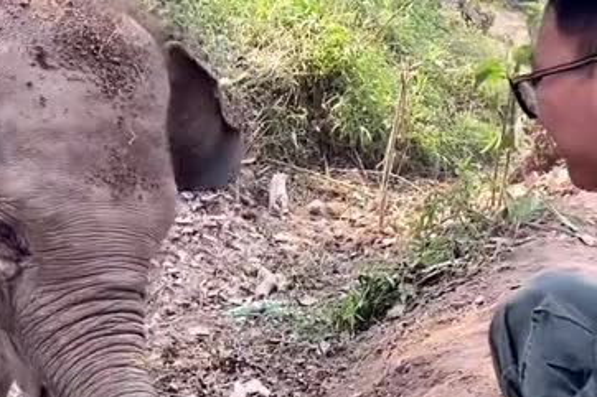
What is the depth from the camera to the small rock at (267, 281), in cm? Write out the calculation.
Edges: (264, 266), (264, 297)
Physical size across the view ≈ 14.3 cm
Size in the image = 297 - 266 = 31 px
Focal length ≈ 1720 px
Depth = focal length * physical size / size in the image = 1720 * 14.3 / 31 = 793.4 cm
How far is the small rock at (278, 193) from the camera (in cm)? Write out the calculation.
Edges: (279, 172), (280, 214)
Physical size across the view ≈ 23.4 cm
Size in the image = sqrt((280 - 279)^2 + (214 - 172)^2) = 42 px
Depth = focal length * physical size / size in the image = 1720 * 23.4 / 42 = 958.3 cm
